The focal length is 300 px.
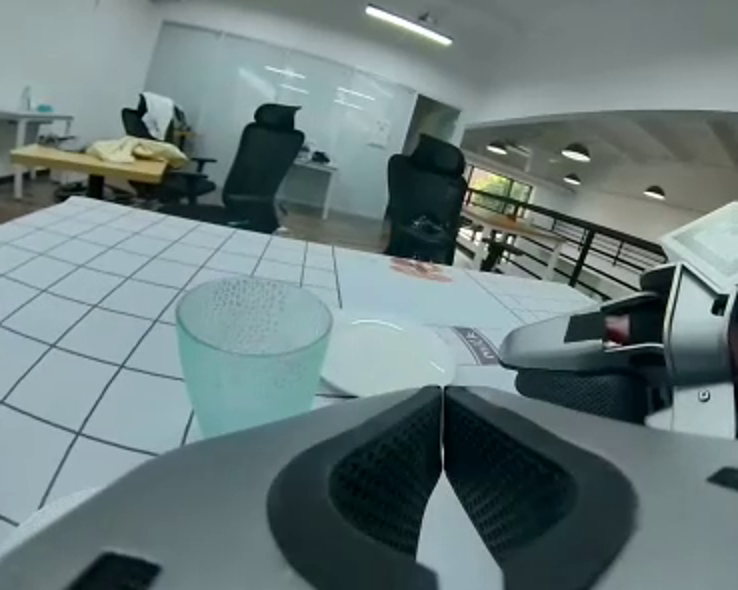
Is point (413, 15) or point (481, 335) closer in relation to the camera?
point (481, 335)

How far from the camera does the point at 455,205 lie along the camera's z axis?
1.515 m

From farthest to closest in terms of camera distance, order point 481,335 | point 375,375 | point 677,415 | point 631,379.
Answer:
1. point 481,335
2. point 375,375
3. point 631,379
4. point 677,415

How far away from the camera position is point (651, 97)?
4.989 ft

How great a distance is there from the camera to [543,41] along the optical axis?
2.753 m

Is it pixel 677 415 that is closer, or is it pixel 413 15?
pixel 677 415

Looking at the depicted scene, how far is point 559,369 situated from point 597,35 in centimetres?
408.6

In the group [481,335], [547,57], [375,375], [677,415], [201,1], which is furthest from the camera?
[201,1]

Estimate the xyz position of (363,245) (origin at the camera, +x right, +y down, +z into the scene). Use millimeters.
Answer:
(-82, -597, 3641)

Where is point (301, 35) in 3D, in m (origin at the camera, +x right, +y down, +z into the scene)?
(-1.283, -3.931, 3.721)

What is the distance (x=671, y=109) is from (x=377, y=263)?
9.452ft

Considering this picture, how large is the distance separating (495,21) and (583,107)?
2.341m

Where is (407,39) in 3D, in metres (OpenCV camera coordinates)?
(0.426, -4.165, 3.857)

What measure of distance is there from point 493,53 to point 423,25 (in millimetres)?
2077

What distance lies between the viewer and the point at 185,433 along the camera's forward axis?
0.617ft

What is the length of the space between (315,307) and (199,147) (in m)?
5.379

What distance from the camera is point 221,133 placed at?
4236 mm

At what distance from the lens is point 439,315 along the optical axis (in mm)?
435

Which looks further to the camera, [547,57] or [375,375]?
[547,57]

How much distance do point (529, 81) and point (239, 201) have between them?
413.9 centimetres

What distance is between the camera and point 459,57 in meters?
4.027

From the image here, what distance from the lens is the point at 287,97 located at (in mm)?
4157

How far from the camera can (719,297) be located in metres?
0.076
